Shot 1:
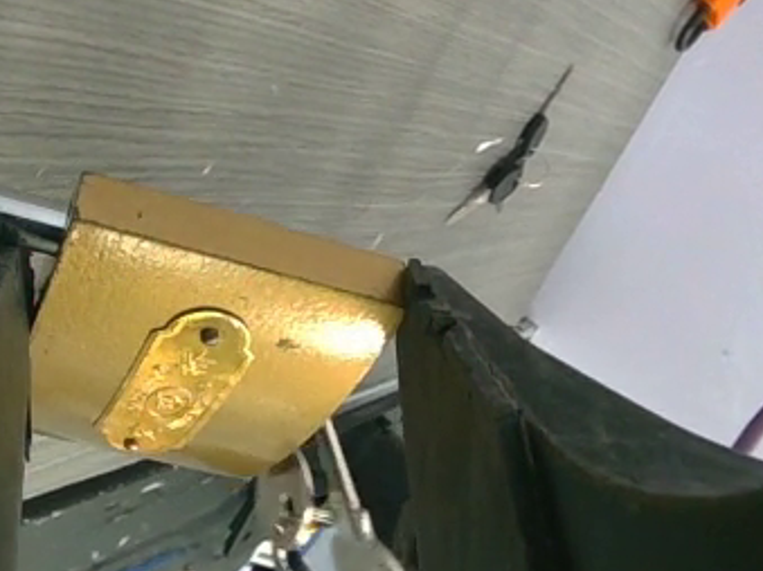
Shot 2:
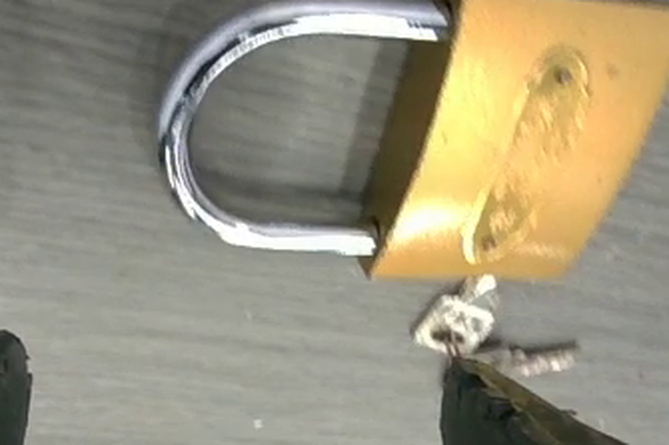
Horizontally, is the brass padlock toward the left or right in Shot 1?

Left.

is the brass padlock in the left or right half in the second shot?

Right.

